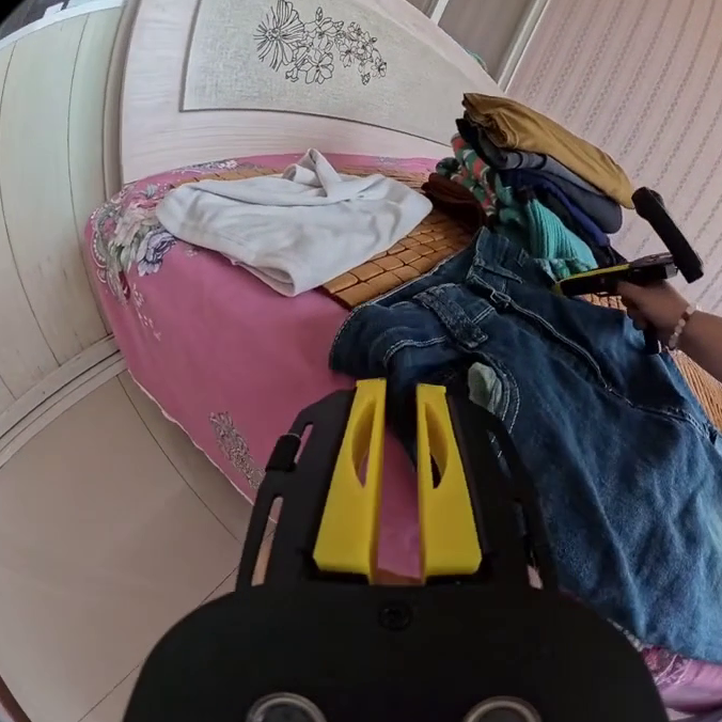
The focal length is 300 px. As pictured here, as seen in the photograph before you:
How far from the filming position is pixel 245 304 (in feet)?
0.818

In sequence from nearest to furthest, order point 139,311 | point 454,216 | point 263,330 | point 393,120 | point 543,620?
point 543,620
point 263,330
point 139,311
point 454,216
point 393,120

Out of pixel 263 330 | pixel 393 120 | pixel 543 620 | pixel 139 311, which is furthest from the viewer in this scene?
pixel 393 120

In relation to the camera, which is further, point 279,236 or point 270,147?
point 270,147

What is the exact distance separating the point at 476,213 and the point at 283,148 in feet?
1.689

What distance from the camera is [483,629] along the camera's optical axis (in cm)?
3.7

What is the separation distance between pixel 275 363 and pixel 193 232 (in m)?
0.197

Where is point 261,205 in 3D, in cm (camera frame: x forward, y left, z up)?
(33.4, 12.6, 18.8)

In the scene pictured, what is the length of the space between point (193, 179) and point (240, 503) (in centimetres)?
67.0

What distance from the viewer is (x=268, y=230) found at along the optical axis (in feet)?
0.969

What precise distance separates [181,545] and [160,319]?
53.8cm

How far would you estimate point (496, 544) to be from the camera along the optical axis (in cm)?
5.8

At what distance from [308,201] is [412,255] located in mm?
153

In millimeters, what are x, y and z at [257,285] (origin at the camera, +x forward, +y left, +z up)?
(262, 94, 68)

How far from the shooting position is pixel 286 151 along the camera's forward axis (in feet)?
2.186

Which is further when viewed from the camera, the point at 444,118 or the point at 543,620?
the point at 444,118

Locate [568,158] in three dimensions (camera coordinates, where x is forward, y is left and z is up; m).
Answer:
(0.341, -0.314, 0.333)

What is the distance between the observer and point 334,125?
715 mm

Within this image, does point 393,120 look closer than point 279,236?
No

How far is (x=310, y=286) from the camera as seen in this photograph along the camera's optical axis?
10.42 inches

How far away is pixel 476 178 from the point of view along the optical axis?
477mm

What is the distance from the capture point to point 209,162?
0.529m
